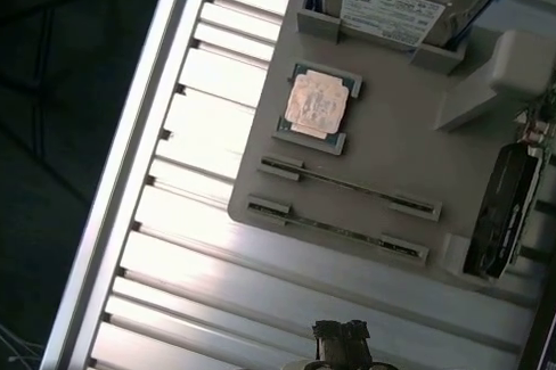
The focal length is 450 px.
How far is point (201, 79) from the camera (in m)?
0.372
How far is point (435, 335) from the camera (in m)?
0.367
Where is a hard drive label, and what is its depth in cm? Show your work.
Location: (390, 16)
Edge pixels: (342, 2), (430, 29)
Size in the image = √((430 - 342)² + (29 - 2)²) = 92 px
Physical size ≈ 6.2 cm
Depth = focal length × physical size / size in the image = 450 × 6.2 / 92 = 30.3 cm
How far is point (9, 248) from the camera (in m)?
1.206
